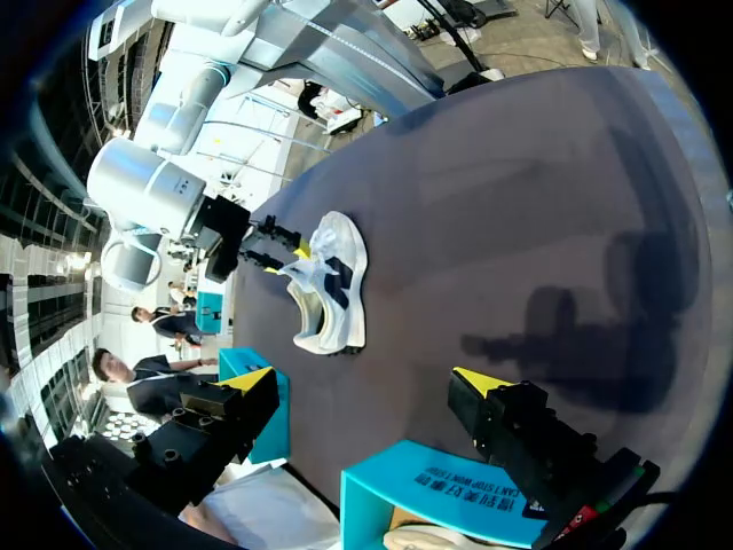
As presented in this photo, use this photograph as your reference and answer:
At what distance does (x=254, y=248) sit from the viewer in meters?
0.973

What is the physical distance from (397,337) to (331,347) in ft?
0.386

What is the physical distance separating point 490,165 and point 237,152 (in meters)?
4.369

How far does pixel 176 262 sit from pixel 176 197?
6735 millimetres

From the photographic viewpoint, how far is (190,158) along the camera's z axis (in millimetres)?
3254

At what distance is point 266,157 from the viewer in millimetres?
3157

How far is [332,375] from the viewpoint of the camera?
502mm

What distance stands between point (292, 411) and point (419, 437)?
0.430 metres

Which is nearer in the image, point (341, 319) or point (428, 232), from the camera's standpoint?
point (428, 232)

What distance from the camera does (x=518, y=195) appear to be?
0.274 meters

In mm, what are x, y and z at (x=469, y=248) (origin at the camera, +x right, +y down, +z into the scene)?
(151, -47, 325)

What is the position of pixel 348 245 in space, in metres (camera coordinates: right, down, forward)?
(-0.029, -0.063, 0.442)

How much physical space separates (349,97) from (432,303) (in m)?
0.838

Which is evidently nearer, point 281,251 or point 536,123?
point 536,123

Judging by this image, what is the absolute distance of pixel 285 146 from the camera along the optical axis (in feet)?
9.440

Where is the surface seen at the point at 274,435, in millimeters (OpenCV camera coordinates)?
(-271, 467, 582)

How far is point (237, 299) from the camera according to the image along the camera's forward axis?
42.95 inches

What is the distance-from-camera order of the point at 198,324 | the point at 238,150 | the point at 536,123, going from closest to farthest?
the point at 536,123
the point at 198,324
the point at 238,150

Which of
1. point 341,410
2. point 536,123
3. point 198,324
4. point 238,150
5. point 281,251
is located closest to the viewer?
point 536,123

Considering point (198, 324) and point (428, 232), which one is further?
point (198, 324)

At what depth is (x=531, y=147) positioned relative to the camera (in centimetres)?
25.5

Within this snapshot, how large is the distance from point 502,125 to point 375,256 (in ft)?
1.103

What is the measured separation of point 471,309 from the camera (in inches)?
12.29
